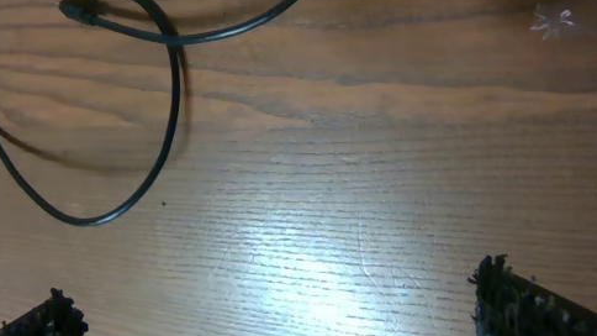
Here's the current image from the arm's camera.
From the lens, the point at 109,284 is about 26.6 cm away.
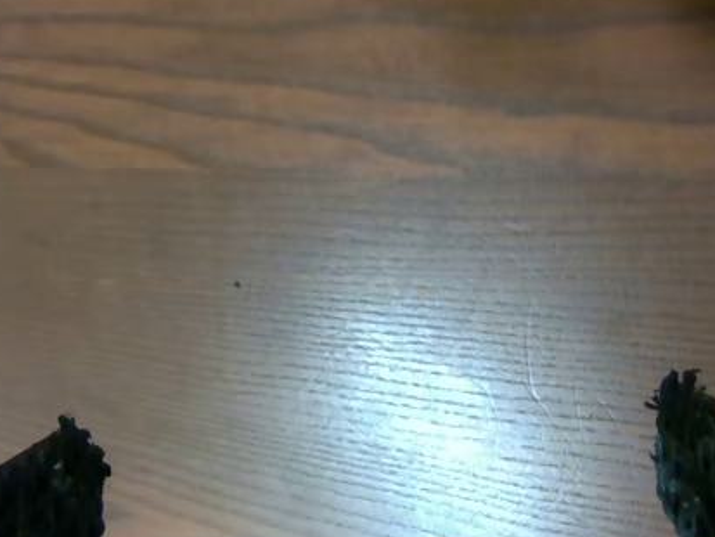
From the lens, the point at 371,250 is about 21.4 cm away.
